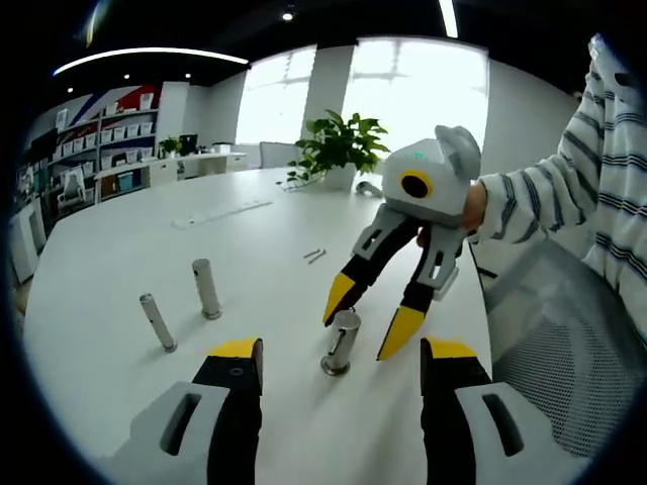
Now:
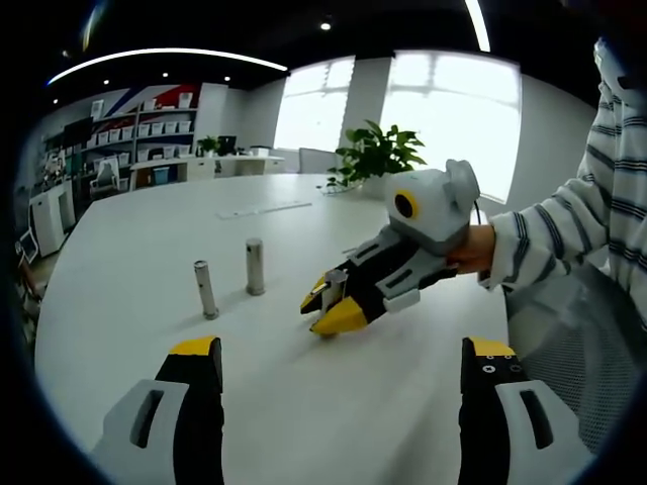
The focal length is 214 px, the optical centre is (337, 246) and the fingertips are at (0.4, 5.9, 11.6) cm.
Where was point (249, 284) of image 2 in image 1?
[203, 308]
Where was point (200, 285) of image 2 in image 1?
[151, 320]
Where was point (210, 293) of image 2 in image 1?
[163, 325]
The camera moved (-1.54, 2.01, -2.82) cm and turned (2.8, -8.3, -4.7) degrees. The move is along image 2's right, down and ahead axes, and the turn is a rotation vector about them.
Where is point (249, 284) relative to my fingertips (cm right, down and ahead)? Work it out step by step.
Same point in image 1: (203, 308)
Lens distortion: too large to triangulate
Depth by eye: about 23.5 cm
Right of the camera: about -10.4 cm
Down from the camera: about 4.5 cm
Offset = (right, down, depth) - fingertips = (-10.4, 4.5, 23.5) - (0.4, 5.9, 11.6) = (-10.8, -1.4, 11.9) cm
Between the fingers? no
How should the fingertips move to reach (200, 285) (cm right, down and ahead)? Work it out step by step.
Same point in image 1: (151, 320)
Lens distortion: too large to triangulate
Depth by eye: about 16.8 cm
Right of the camera: about -12.8 cm
Down from the camera: about 3.6 cm
Offset = (right, down, depth) - fingertips = (-12.8, 3.6, 16.8) - (0.4, 5.9, 11.6) = (-13.2, -2.3, 5.2) cm
Between the fingers? no
